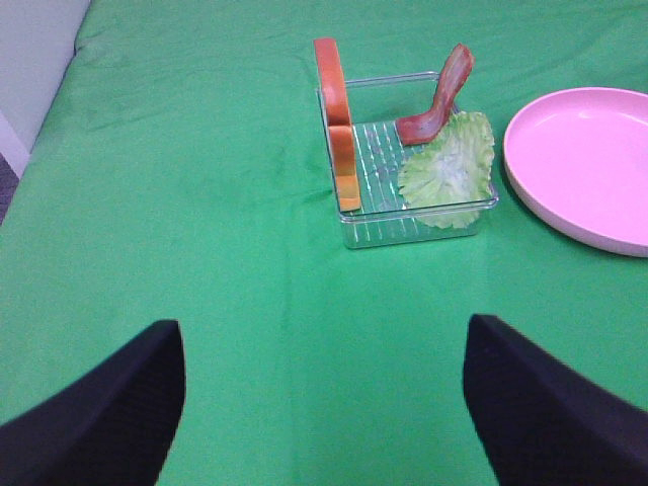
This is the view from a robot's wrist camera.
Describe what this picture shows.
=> A wire basket holding a green leafy piece, a reddish-brown strip and an upright orange-brown item sits on a green surface beside a pink plate, with two dark gripper fingers at the bottom.
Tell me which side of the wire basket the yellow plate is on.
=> The plate is pink, on the right.
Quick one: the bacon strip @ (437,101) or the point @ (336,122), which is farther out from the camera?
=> the bacon strip
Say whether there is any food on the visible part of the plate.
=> No, it looks empty.
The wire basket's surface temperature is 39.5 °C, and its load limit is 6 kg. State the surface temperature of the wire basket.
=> The wire basket's surface temperature is 39.5 °C.
